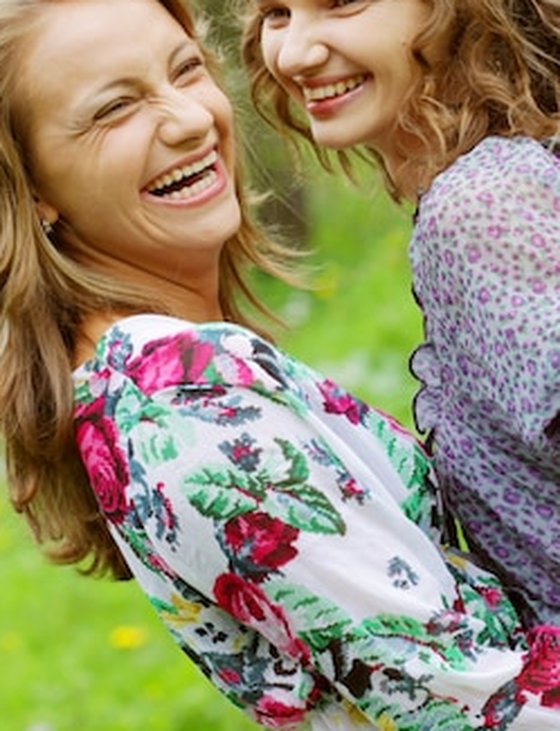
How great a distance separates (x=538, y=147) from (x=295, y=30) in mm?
358

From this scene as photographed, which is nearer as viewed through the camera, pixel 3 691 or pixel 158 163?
pixel 158 163

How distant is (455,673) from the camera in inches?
69.3

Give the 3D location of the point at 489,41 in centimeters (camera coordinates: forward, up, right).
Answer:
(206, 38, 24)

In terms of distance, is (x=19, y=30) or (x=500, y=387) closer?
(x=500, y=387)

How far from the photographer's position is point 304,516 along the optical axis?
1770mm

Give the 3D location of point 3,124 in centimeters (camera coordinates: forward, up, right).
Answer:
(219, 29, -34)

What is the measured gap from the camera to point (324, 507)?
70.0 inches

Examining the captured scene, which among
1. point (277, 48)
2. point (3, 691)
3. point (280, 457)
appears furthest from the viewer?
point (3, 691)

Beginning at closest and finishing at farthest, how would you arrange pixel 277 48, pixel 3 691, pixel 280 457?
pixel 280 457 < pixel 277 48 < pixel 3 691

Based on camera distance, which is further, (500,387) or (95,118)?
(95,118)

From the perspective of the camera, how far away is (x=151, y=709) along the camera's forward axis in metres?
5.48

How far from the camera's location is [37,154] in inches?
86.7

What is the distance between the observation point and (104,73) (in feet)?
7.21

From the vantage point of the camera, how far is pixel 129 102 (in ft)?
7.24

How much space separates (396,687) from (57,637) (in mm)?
5009

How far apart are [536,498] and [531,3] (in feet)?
2.04

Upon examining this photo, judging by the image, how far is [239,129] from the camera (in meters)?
2.59

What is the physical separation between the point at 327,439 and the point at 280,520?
5.2 inches

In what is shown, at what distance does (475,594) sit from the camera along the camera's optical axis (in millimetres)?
1928

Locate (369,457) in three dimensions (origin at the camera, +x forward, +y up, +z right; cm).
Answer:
(195, -10, 10)

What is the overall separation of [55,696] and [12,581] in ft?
5.56

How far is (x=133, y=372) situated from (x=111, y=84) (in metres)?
0.47
